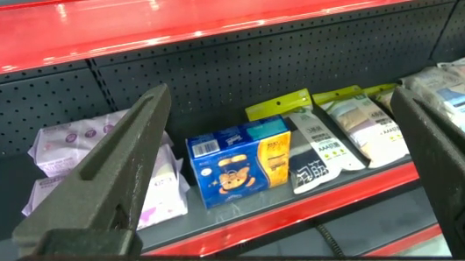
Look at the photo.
the blue carton real width (cm) ... 16.0
distance from camera to the blue carton (cm) ... 46.0
